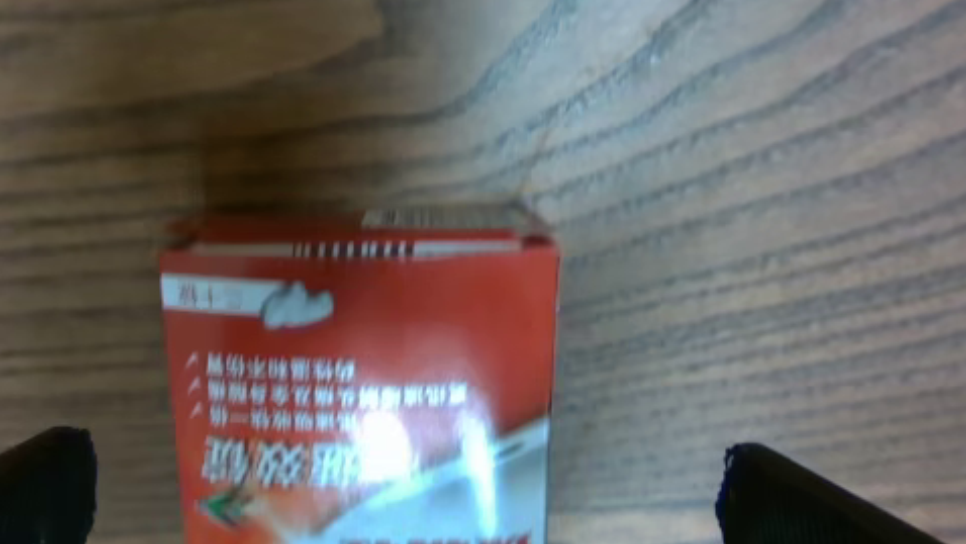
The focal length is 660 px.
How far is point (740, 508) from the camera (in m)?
0.090
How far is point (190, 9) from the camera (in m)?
0.135
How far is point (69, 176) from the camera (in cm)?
14.4
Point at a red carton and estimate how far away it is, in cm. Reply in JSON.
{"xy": [358, 324], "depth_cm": 11.3}
